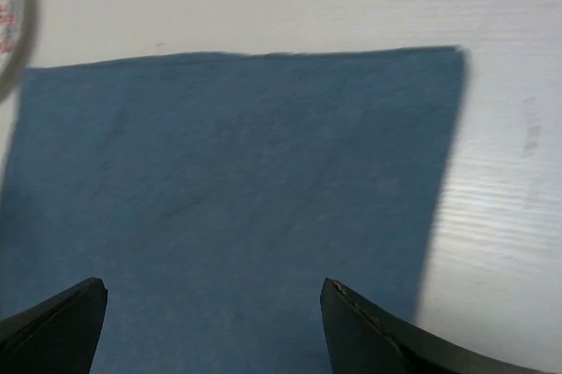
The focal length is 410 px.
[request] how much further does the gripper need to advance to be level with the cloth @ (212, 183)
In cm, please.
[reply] 18.1 centimetres
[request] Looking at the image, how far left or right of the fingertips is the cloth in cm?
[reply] Left 1.0 centimetres
